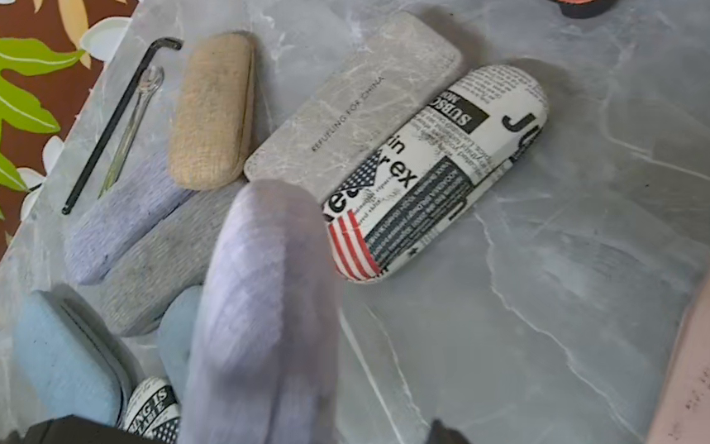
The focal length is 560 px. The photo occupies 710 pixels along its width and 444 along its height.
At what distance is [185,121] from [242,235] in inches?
13.24

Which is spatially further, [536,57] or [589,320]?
[536,57]

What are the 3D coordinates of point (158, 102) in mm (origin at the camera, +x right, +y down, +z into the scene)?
(-195, -110, 518)

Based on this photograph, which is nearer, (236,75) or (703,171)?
(703,171)

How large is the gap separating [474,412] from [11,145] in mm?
528

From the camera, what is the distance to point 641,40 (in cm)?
37.8

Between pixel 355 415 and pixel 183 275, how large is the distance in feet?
0.480

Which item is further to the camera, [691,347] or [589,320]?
[589,320]

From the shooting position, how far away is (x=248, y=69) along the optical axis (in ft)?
1.509

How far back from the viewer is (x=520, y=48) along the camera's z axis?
1.319 feet

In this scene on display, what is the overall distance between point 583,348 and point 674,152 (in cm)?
11.1

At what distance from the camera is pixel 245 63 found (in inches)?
18.03

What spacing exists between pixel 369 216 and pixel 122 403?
229 mm

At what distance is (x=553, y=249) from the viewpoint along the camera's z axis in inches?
14.11

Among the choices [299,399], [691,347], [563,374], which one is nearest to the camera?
[299,399]

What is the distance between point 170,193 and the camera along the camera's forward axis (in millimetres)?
429

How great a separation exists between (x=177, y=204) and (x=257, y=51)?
0.510ft

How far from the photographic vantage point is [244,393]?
0.355 ft

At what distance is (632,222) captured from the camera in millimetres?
350

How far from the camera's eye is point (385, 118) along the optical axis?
38.5cm

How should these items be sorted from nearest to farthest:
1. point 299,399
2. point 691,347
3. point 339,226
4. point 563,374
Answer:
point 299,399
point 691,347
point 563,374
point 339,226

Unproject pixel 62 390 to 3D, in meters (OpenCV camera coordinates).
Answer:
(-0.232, 0.127, 0.415)

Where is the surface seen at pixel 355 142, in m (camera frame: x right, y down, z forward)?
(-0.003, -0.051, 0.389)
